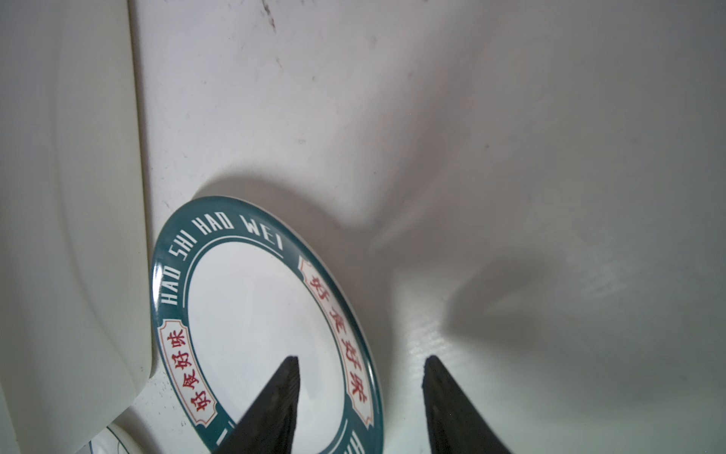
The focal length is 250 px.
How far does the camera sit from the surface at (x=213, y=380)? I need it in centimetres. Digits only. 18.6
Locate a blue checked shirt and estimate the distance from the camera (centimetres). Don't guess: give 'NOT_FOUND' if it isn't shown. NOT_FOUND
